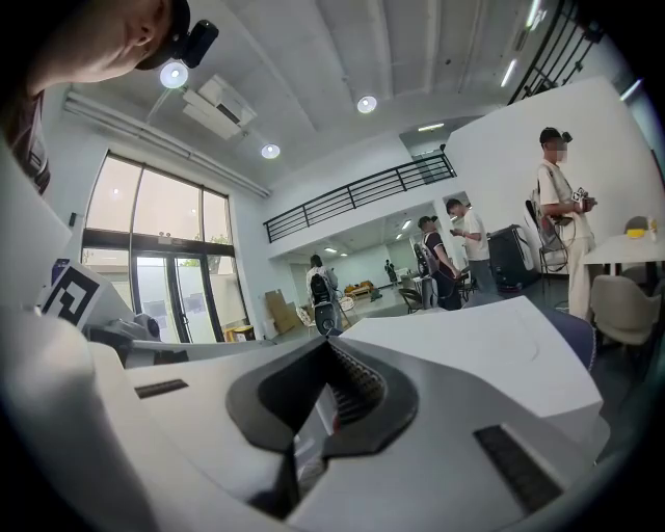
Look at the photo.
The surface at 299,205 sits 4.6 m from the camera.
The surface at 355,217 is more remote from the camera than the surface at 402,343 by 3.9 m.
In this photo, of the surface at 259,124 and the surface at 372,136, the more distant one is the surface at 372,136.
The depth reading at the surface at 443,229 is 3.4 m.
